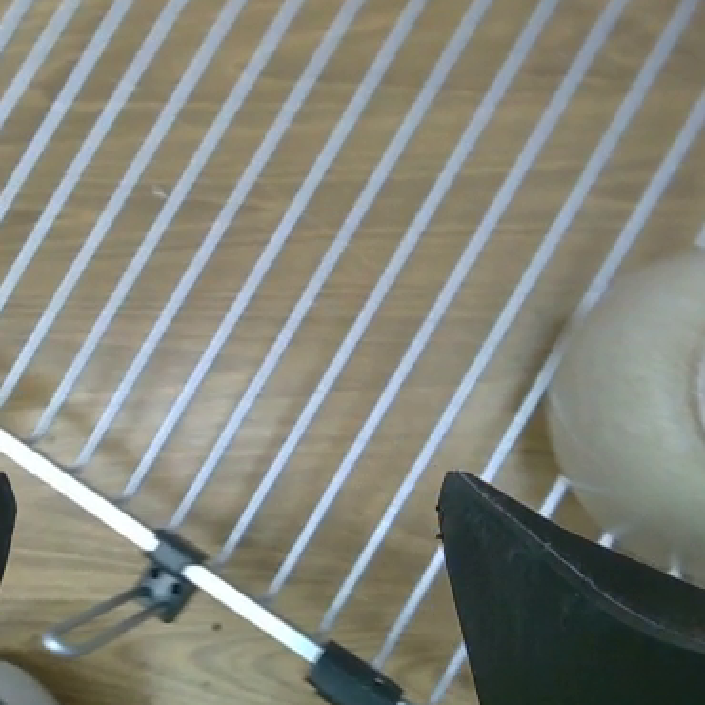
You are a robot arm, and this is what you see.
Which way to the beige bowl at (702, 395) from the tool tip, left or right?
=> That's right.
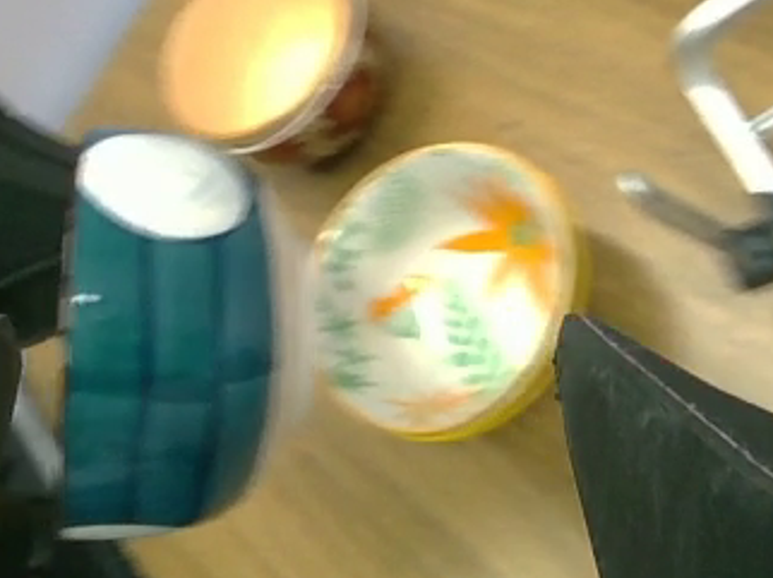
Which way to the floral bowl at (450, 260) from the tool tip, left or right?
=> That's right.
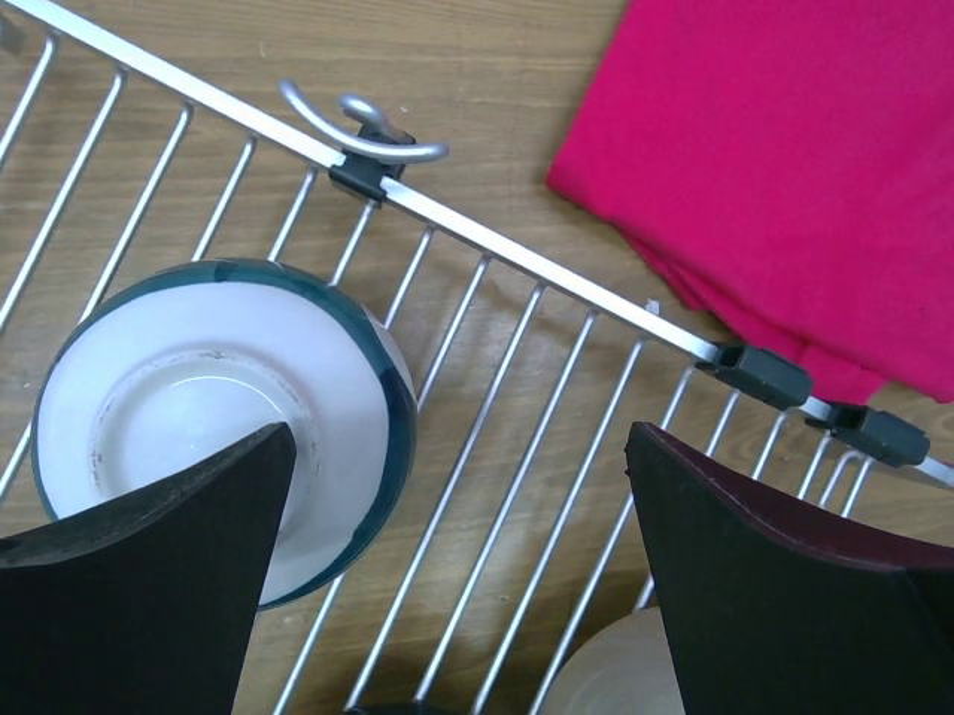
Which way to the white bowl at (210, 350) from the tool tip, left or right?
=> That's left.
